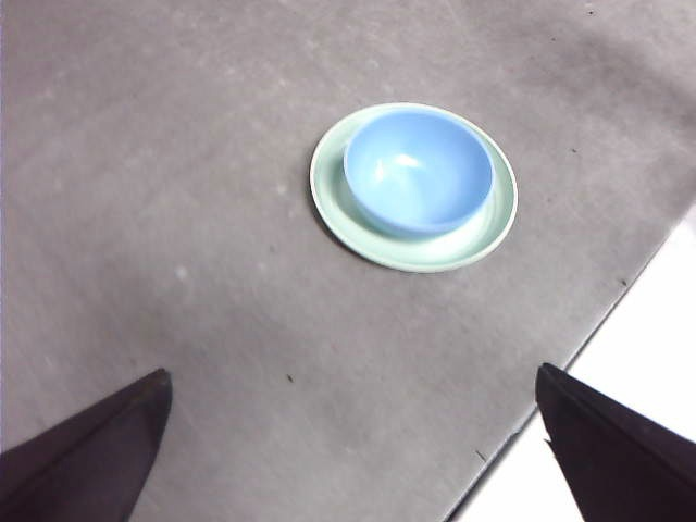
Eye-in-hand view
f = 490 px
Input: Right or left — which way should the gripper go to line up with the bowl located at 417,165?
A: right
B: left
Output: A: right
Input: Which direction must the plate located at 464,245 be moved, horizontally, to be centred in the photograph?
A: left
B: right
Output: A: left
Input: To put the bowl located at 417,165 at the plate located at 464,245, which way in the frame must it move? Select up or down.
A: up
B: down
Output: B: down
